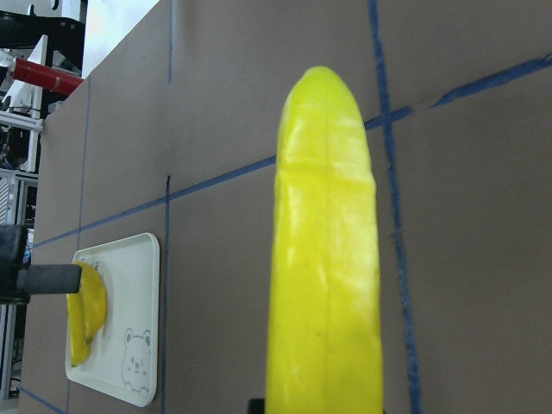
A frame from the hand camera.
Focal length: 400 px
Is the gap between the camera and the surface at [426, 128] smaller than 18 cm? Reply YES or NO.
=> NO
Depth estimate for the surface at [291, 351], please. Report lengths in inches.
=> 4.3 in
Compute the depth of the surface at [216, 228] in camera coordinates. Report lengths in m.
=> 0.545 m
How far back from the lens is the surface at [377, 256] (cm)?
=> 12.2 cm
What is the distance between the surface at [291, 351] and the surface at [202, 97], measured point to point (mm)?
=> 560 mm
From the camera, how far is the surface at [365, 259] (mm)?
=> 118 mm
